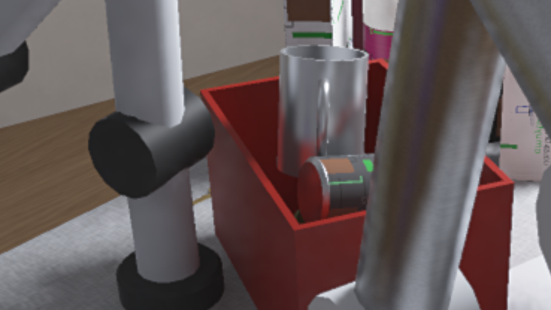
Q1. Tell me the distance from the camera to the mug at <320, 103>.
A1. 40.1 inches

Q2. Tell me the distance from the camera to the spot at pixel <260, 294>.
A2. 43.3 inches

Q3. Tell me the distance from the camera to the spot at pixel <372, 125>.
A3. 49.6 inches

